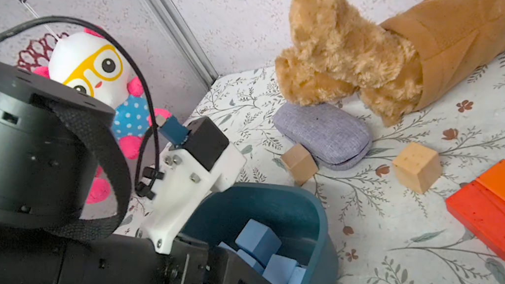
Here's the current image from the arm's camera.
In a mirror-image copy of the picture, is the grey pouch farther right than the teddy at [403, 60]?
Yes.

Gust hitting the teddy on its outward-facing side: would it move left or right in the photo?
Left.

